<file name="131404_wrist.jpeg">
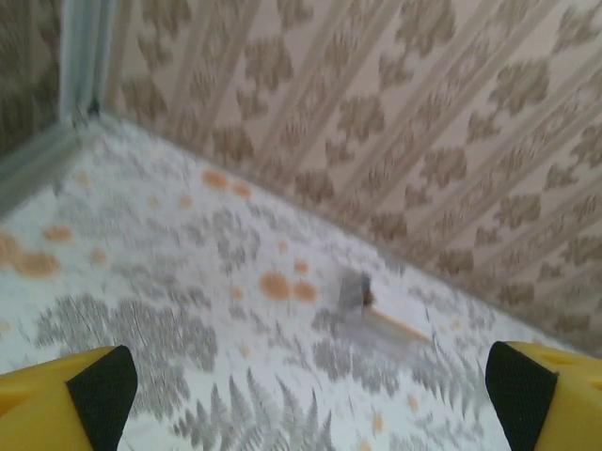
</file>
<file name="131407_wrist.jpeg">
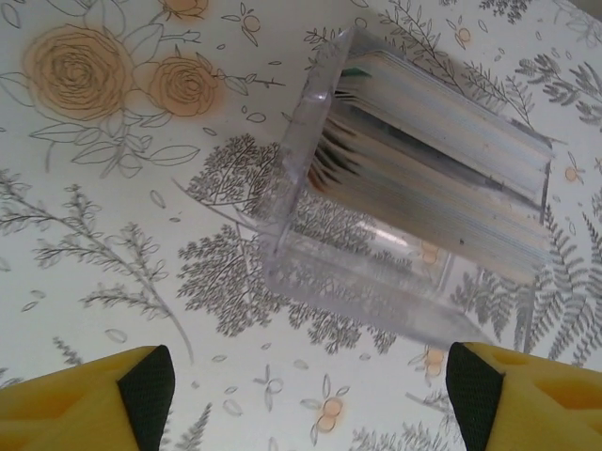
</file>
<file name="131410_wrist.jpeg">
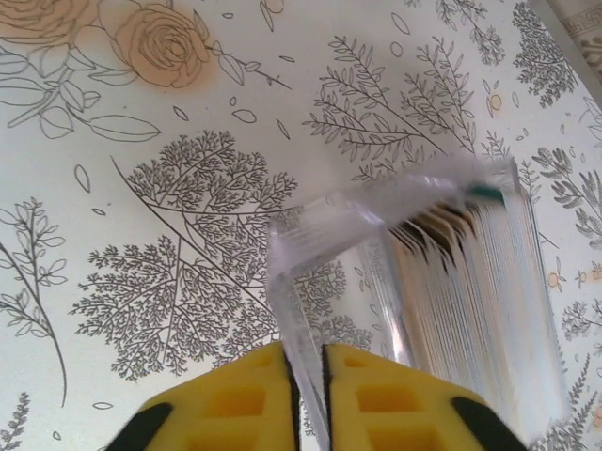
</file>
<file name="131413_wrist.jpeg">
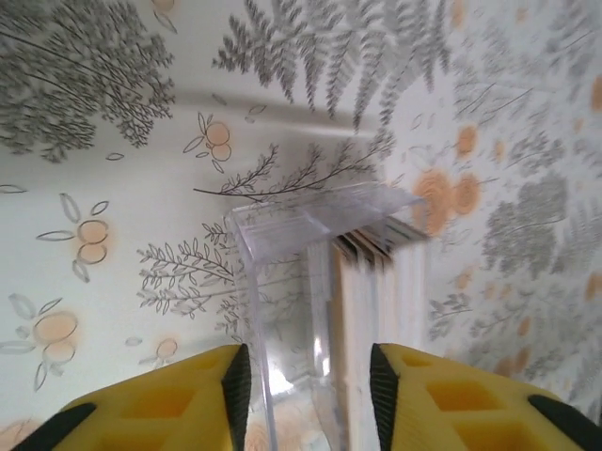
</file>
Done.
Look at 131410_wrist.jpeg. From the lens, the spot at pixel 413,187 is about 0.163 metres away.
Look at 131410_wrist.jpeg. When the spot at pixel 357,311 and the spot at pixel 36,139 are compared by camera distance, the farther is the spot at pixel 357,311.
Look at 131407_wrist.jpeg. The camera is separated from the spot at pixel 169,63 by 0.159 metres.
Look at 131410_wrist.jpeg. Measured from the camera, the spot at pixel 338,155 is 0.149 metres away.
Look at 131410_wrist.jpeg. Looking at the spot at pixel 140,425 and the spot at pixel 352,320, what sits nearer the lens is the spot at pixel 140,425.
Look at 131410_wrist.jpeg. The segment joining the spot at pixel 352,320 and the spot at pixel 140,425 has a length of 0.111 metres.
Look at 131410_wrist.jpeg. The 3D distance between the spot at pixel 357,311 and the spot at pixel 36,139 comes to 0.130 metres.
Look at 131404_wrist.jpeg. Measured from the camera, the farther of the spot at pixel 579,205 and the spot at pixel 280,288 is the spot at pixel 579,205.
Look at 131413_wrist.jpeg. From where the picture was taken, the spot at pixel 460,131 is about 0.251 metres away.
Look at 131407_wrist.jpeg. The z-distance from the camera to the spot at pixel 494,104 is 0.207 metres.
